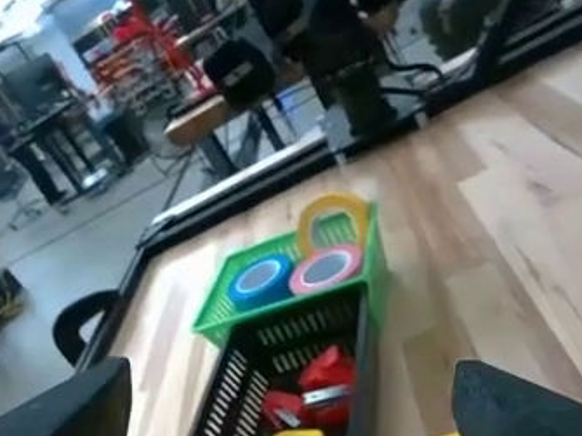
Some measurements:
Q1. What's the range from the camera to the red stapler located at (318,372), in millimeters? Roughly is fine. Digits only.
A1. 375

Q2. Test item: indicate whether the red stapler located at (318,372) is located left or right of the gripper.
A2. right

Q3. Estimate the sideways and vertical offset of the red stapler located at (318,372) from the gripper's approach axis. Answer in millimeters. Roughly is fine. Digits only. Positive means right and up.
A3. 35, -119

